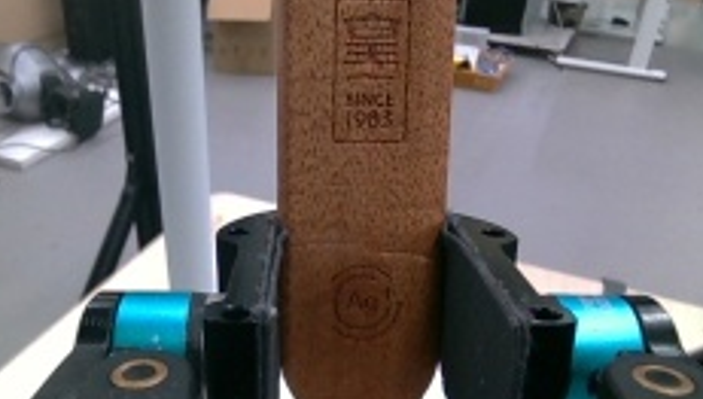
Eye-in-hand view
distance from camera to the surface at (470, 126) (meters)?
Answer: 2.68
Judging from the image, how far is the surface at (50, 290) from the surface at (44, 321) (meters)?
Answer: 0.13
Range to the surface at (22, 13) (meters)?
Answer: 2.92
Give me the direct distance from the surface at (567, 266) to the surface at (22, 13). Measure in meters.
Answer: 2.55
Of the two, the surface at (540, 205) and the surface at (436, 47), which is closest to the camera?
Answer: surface at (436, 47)
Estimate the camera's range to the surface at (44, 321). Measure in meters.
Answer: 1.48
What depth does the camera see the surface at (567, 266) at (meters)?
Answer: 1.84
